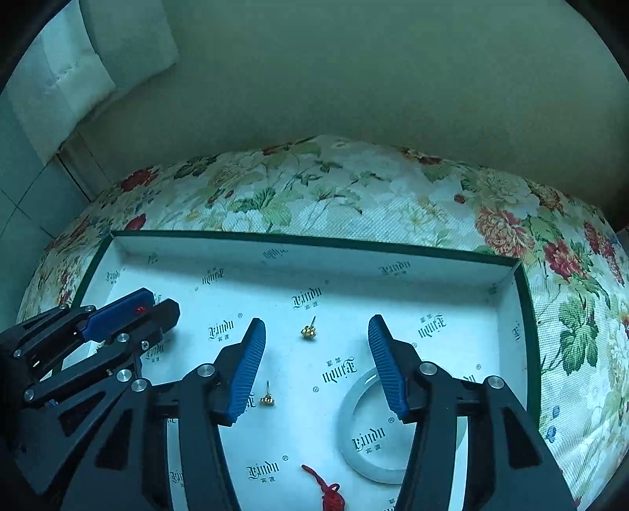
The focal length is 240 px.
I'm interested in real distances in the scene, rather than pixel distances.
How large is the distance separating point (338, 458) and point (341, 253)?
113 mm

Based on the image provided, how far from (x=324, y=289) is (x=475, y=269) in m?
0.093

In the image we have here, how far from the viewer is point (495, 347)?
0.112 metres

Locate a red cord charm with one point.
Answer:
[330,495]

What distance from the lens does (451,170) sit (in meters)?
0.228

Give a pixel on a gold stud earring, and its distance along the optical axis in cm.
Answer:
(309, 331), 13.3 cm

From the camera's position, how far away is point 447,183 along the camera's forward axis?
0.697 feet

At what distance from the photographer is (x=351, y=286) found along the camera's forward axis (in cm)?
14.8

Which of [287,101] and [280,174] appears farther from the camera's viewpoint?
[287,101]

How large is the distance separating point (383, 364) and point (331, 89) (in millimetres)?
319

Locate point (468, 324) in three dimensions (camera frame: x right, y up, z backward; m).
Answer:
(0.093, -0.038, -0.124)

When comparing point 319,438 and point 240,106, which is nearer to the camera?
point 319,438

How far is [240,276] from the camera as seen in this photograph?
161 mm

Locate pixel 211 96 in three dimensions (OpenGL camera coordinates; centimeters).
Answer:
(-15.8, 25.0, -27.2)

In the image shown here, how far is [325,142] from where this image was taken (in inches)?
9.98

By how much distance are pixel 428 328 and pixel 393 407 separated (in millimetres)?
69

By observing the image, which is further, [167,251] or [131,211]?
[131,211]

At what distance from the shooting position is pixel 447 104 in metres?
0.238

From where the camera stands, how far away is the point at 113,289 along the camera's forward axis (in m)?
0.173

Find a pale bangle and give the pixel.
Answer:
[370, 425]
